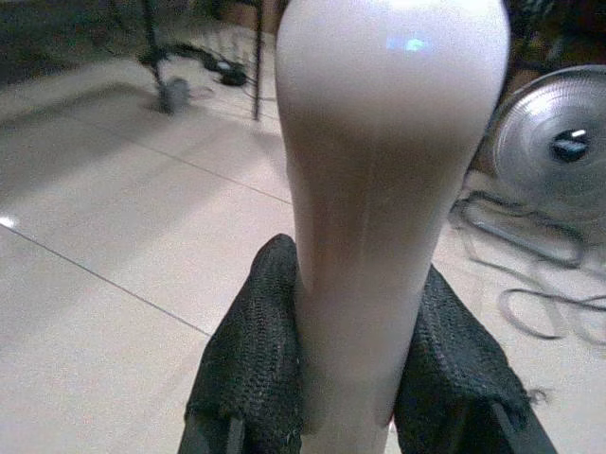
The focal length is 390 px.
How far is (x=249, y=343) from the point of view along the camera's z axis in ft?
0.195

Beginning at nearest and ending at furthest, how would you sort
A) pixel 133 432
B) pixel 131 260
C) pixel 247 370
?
pixel 247 370 < pixel 133 432 < pixel 131 260

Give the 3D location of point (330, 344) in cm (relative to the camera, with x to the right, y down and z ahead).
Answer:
(0.4, 1.9, 6.1)

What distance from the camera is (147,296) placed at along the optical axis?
0.824 metres

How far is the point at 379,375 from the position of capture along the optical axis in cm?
6.5

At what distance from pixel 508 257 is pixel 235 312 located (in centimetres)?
113.5

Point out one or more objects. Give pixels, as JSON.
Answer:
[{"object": "white handle", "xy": [383, 189]}]

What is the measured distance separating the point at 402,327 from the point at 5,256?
3.469ft

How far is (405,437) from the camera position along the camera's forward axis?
69mm

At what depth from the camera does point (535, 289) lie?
96.7 centimetres

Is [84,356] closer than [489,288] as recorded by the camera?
Yes

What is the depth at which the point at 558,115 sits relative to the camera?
98.0 centimetres

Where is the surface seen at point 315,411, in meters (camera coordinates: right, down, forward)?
(0.002, 0.034, 0.070)

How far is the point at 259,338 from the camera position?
0.197ft

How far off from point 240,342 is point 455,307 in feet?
0.122

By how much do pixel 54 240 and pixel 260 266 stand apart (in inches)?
40.08

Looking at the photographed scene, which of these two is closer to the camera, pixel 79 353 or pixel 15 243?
pixel 79 353

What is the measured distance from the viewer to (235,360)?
0.190 ft
